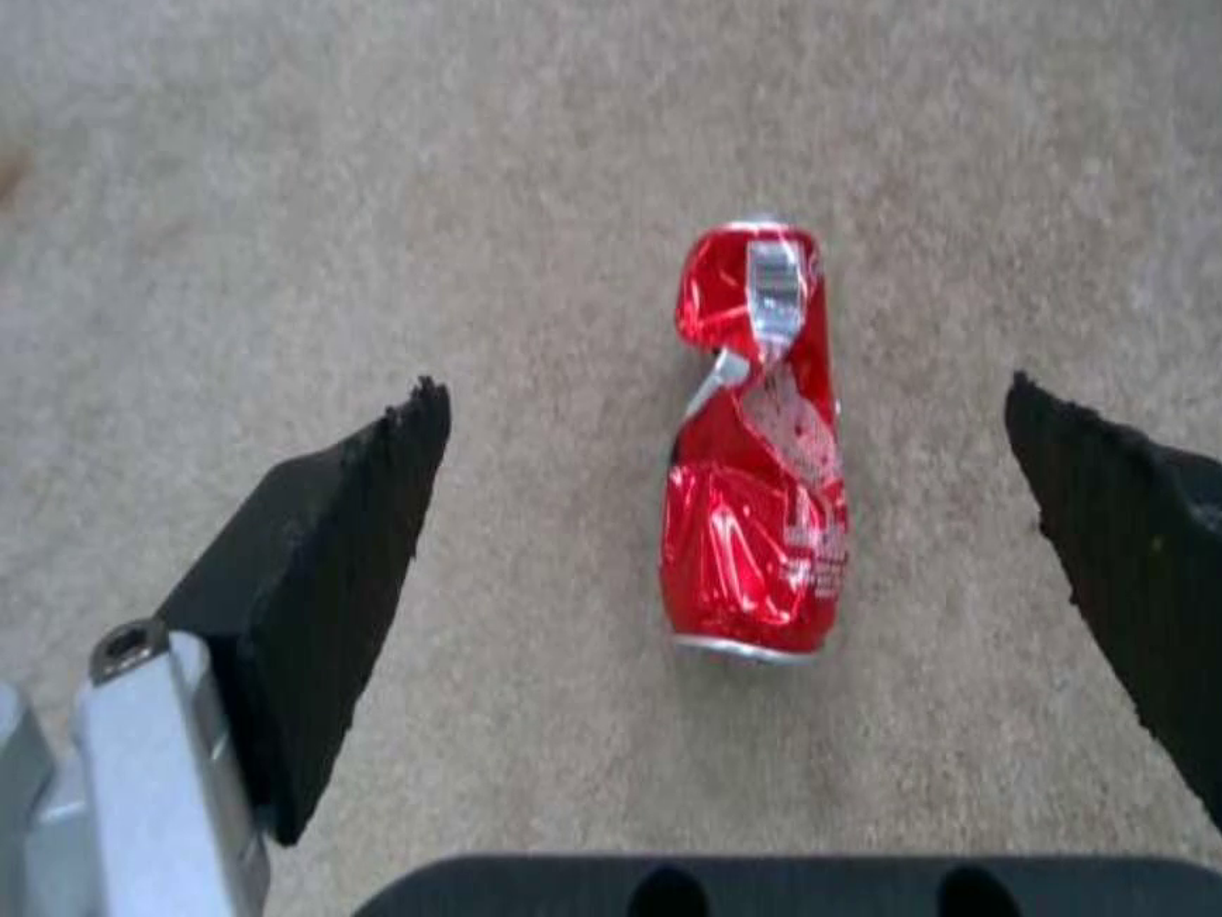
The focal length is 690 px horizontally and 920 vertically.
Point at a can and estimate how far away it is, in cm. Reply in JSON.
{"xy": [760, 466], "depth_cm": 22.0}
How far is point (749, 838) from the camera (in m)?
0.237
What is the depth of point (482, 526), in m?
0.272
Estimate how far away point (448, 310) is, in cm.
30.2
